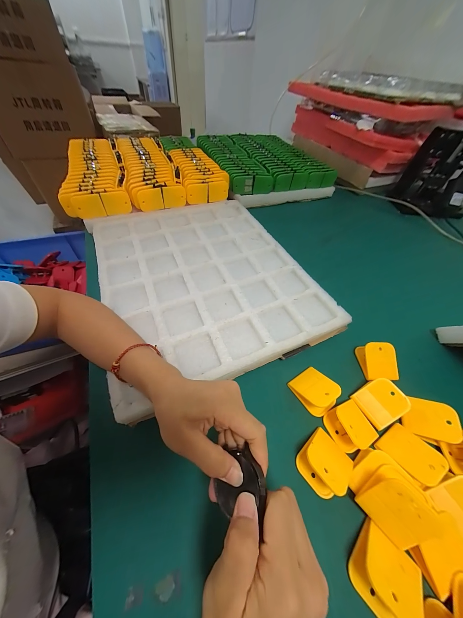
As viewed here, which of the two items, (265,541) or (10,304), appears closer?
(265,541)

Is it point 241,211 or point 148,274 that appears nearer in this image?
point 148,274

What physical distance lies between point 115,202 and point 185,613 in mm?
607

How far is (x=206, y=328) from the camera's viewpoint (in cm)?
30.3

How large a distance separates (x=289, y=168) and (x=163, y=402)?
28.31 inches

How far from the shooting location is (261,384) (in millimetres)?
290

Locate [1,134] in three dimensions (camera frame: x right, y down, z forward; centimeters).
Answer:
(-127.4, -96.6, 112.6)

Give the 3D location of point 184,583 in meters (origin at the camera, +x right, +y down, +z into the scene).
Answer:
(-0.041, 0.239, 0.177)

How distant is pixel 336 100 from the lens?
2.177 feet

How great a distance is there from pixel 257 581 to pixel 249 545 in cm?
1.8

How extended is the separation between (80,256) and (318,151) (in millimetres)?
936

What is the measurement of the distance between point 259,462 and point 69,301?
0.282 m

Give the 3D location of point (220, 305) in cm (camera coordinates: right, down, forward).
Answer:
(-1.8, -0.6, 34.0)

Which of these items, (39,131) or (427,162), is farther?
(39,131)

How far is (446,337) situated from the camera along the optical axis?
34.4 centimetres

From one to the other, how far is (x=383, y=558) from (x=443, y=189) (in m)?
0.933

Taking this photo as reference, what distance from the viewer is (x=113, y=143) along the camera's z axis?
2.058ft

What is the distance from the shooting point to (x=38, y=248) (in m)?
0.496

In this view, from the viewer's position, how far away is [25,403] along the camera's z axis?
58.0cm

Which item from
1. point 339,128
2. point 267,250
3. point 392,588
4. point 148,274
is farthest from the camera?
point 339,128

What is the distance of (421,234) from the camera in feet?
1.915

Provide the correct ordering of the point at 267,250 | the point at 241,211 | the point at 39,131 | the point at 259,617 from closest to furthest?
1. the point at 259,617
2. the point at 267,250
3. the point at 241,211
4. the point at 39,131

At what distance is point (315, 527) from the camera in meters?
0.203
